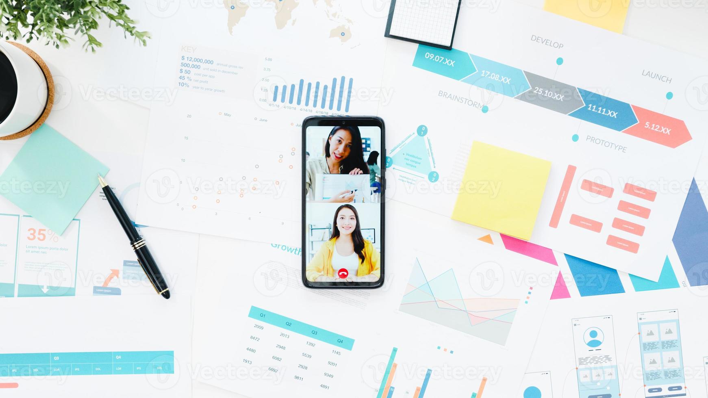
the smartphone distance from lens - 50.1 cm
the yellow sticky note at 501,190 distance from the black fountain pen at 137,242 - 34.0 cm
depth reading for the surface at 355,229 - 50.3 cm
